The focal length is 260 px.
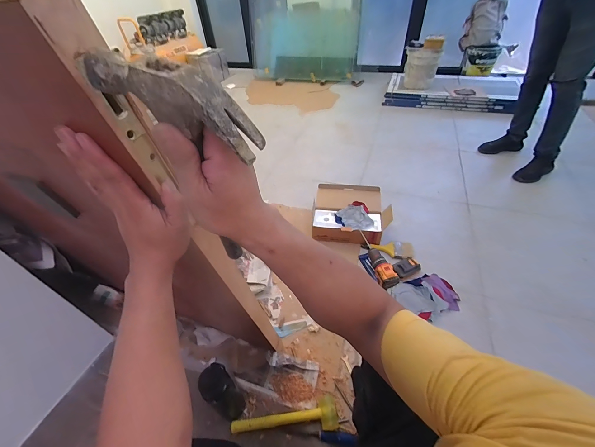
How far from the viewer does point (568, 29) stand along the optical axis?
1173 millimetres

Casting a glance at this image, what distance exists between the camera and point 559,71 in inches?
50.38

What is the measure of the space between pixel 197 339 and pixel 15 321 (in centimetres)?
51.0

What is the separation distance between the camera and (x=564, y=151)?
52.43 inches

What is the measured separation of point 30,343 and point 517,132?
2500mm

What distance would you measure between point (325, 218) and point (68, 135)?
1.128 meters

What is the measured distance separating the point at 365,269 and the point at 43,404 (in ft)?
3.979

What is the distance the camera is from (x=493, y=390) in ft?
0.725

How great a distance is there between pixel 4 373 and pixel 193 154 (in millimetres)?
1033

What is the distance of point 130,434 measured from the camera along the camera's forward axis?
0.249 meters

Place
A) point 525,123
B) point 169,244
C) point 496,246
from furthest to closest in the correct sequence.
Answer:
point 525,123 > point 496,246 > point 169,244

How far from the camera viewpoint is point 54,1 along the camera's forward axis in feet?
0.584

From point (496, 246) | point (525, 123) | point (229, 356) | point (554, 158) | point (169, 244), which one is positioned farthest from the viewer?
point (525, 123)

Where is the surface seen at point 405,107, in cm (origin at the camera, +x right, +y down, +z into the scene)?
(96.9, -103.4, 235.6)

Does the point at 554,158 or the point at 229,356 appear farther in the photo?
the point at 554,158

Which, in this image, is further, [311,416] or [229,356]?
[229,356]

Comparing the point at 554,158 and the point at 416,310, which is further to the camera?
the point at 554,158

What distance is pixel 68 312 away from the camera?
0.840 meters

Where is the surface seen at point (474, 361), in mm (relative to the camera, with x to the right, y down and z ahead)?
(166, 129, 247)

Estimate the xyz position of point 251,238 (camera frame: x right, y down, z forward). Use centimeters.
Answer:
(-4.4, 1.4, 25.1)

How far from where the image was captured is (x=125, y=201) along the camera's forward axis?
283mm

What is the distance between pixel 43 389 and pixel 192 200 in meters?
1.055

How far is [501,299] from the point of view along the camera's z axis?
105.5 centimetres
